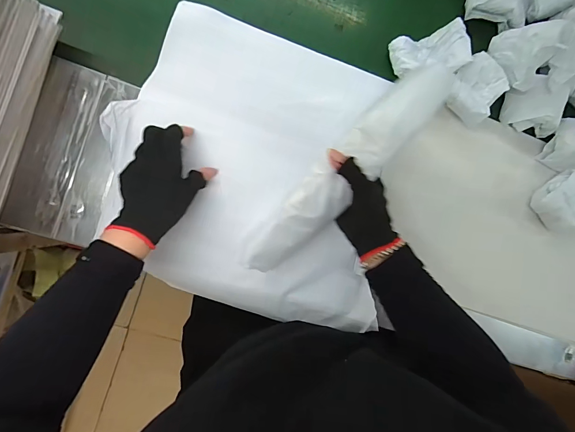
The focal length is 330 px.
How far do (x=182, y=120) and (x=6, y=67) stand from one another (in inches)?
7.51

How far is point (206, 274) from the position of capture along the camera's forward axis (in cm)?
49.6

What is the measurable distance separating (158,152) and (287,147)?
0.648ft

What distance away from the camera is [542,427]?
0.901ft

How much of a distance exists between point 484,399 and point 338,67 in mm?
486

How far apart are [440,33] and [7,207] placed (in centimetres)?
65.9

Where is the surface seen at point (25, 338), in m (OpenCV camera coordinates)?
(-0.238, 0.112, 0.332)

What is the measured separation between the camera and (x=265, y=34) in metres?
0.524

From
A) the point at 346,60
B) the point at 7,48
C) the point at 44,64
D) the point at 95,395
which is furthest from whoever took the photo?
the point at 95,395

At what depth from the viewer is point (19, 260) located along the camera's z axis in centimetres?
70.6

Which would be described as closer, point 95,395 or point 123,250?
point 123,250

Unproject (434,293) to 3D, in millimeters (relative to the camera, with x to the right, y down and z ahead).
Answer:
(172, 90, 371)

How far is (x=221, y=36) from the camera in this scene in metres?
0.513

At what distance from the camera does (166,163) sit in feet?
1.431

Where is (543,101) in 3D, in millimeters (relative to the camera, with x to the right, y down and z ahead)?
(402, -180, 482)

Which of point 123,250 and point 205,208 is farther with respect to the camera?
point 205,208

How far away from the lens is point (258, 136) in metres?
0.544

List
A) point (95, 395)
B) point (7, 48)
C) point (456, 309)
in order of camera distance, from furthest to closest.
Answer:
1. point (95, 395)
2. point (7, 48)
3. point (456, 309)

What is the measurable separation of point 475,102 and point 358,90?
18.0cm

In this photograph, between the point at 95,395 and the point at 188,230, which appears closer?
the point at 188,230

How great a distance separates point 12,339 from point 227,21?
0.473m

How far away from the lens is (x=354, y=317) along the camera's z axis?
0.498 m

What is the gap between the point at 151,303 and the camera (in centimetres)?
124.6
